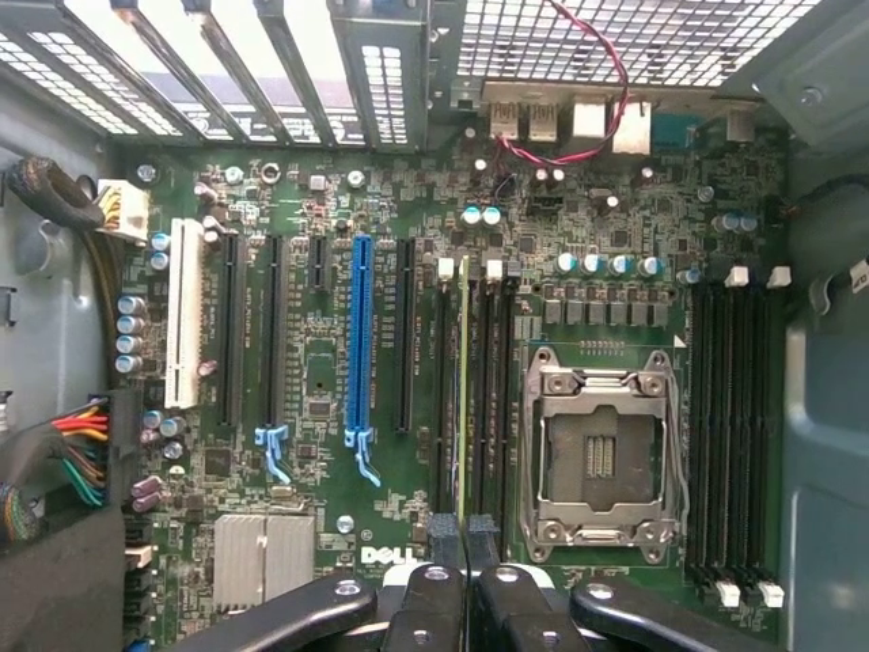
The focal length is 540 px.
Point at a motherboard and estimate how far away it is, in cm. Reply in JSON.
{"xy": [375, 342], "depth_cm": 25.5}
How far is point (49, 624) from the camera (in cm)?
18.3
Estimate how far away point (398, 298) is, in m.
0.251
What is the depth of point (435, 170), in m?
0.258
